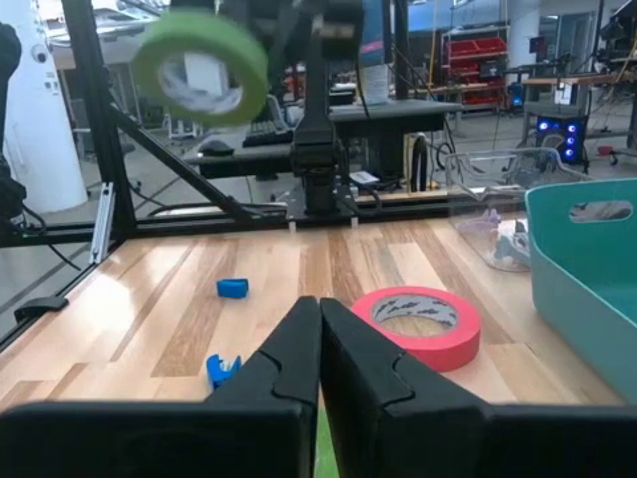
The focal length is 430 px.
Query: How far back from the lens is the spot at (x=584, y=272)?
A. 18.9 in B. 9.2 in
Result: A.
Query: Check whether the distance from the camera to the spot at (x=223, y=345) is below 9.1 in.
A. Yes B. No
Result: B.
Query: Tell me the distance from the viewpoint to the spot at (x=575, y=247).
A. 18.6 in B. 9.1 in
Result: A.
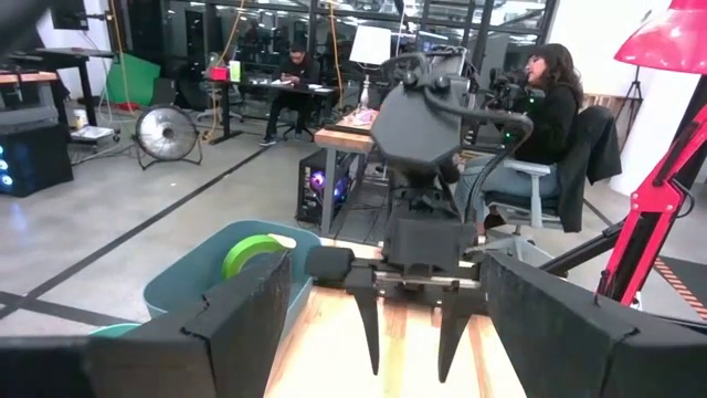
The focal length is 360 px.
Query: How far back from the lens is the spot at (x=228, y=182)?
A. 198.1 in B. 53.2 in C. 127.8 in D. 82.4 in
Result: C.
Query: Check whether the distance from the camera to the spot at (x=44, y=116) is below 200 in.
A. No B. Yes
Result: B.
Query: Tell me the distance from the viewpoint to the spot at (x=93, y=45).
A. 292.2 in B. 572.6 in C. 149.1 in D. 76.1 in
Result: C.
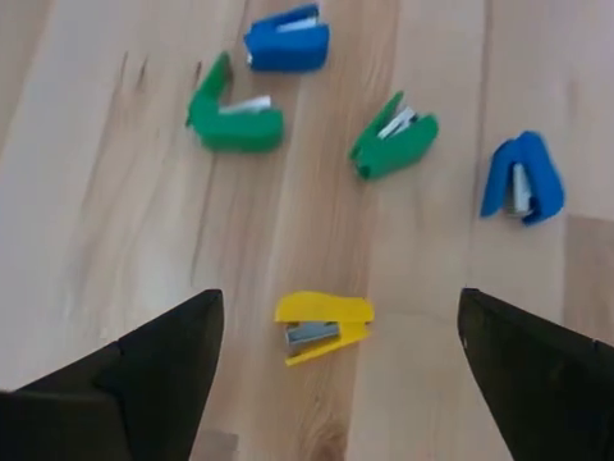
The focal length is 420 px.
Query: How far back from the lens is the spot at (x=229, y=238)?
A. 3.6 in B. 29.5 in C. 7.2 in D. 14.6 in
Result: C.
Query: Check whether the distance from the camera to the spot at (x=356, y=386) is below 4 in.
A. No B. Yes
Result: A.
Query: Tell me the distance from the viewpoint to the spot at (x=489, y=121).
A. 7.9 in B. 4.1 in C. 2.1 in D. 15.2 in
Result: A.
